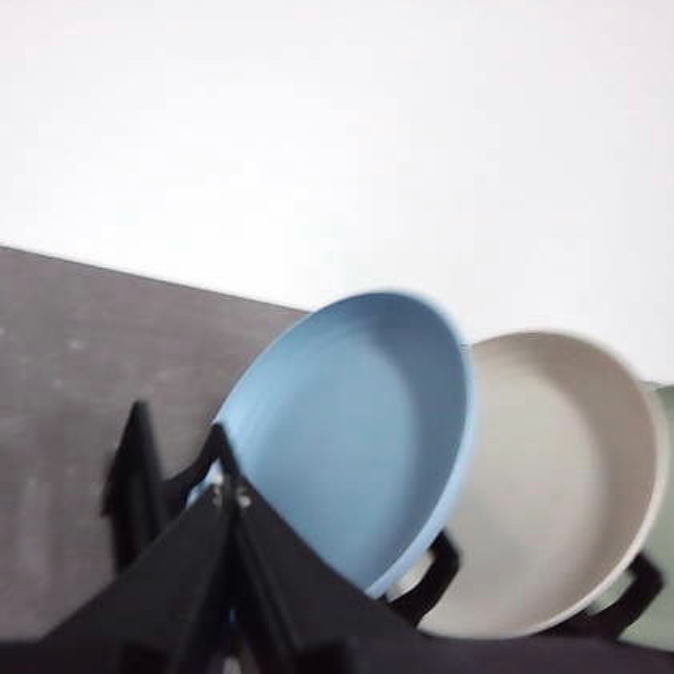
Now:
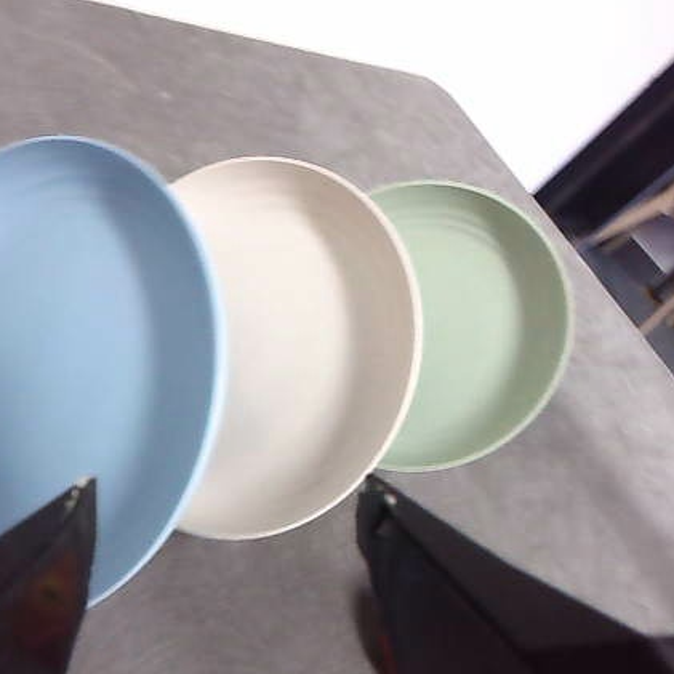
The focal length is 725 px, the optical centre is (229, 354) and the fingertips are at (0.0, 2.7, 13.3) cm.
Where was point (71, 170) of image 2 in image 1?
[362, 321]
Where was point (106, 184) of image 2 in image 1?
[389, 329]
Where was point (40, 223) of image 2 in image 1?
[336, 364]
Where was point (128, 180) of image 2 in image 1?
[412, 319]
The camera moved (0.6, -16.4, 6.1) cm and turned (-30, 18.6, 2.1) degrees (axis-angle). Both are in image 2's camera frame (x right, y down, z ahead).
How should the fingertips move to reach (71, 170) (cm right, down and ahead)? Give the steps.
Same point in image 1: (362, 321)
Lens distortion: small
Corrected for the turn = (362, 321) rotated by (30, -18.6, -2.1) degrees = (111, -113)
Parallax in y = -113 - 170 = -283 px
Pixels from centre = -113 - 354 = -467 px
Depth = (focal length * move down - pixels from centre * move ahead) / parallax = (725 * (-16.4) - (-467) * 6.1) / (-283) = (-11890 - (-2848.7)) / (-283) = -9041.3 / (-283) = 31.9 cm
Right of the camera = (x - centre x) * depth / focal length = (71 - 229) * 31.9 / 725 = -7.0 cm
Down from the camera = (y - centre y) * depth / focal length = (170 - 354) * 31.9 / 725 = -8.1 cm
From the fingertips = (right, down, depth) - fingertips = (-7.0, -8.1, 31.9) - (0.0, 2.7, 13.3) = (-7.0, -10.8, 18.6) cm
Would closing now pinch that exact spot? no
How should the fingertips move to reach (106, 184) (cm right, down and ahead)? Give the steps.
Same point in image 1: (389, 329)
Lens distortion: small
Corrected for the turn = (389, 329) rotated by (30, -18.6, -2.1) degrees = (143, -100)
Parallax in y = -100 - 184 = -284 px
Pixels from centre = -100 - 354 = -454 px
Depth = (focal length * move down - pixels from centre * move ahead) / parallax = (725 * (-16.4) - (-454) * 6.1) / (-284) = (-11890 - (-2769.4)) / (-284) = -9120.6 / (-284) = 32.1 cm
Right of the camera = (x - centre x) * depth / focal length = (106 - 229) * 32.1 / 725 = -5.4 cm
Down from the camera = (y - centre y) * depth / focal length = (184 - 354) * 32.1 / 725 = -7.5 cm
From the fingertips = (right, down, depth) - fingertips = (-5.4, -7.5, 32.1) - (0.0, 2.7, 13.3) = (-5.4, -10.2, 18.8) cm
Would closing now pinch that exact spot? no
